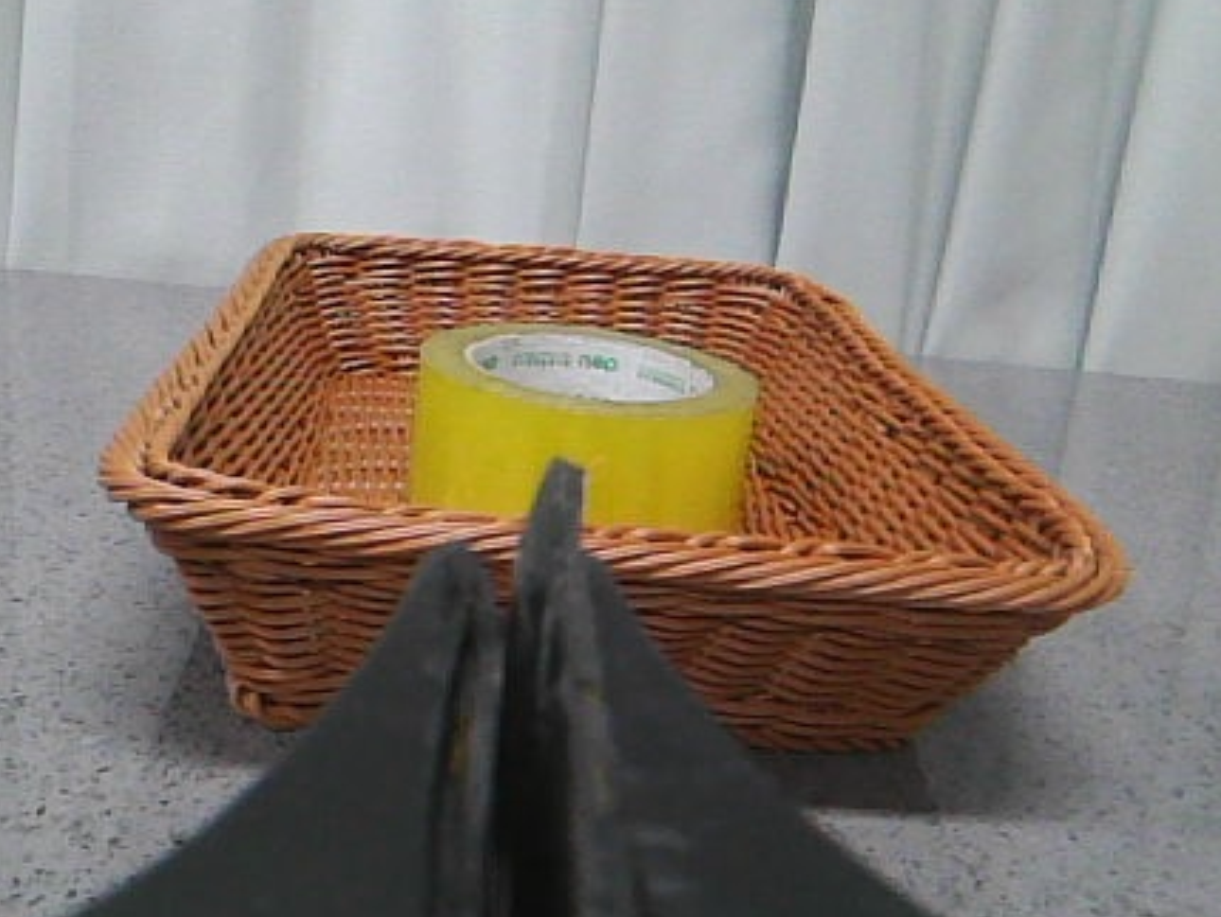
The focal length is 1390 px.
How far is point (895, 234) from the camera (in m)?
0.795
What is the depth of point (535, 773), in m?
0.097
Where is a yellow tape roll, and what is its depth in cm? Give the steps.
Location: (512, 396)
Edges: (415, 410), (748, 437)
Size in pixels = √((748 − 415)² + (437 − 410)²) = 334 px
Real size ≈ 10.4 cm
Distance = focal length × real size / size in pixels = 1390 × 10.4 / 334 = 43.3 cm
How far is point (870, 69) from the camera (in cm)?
76.7
